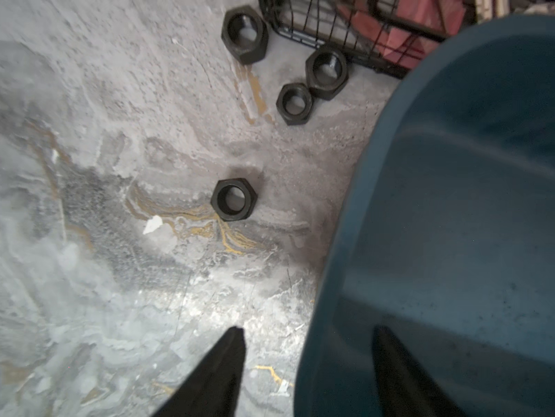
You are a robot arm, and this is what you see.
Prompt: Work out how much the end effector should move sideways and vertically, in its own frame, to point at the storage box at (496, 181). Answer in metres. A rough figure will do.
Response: 0.11 metres to the right; 0.04 metres up

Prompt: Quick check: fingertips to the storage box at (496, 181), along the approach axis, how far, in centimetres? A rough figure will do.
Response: 7 centimetres

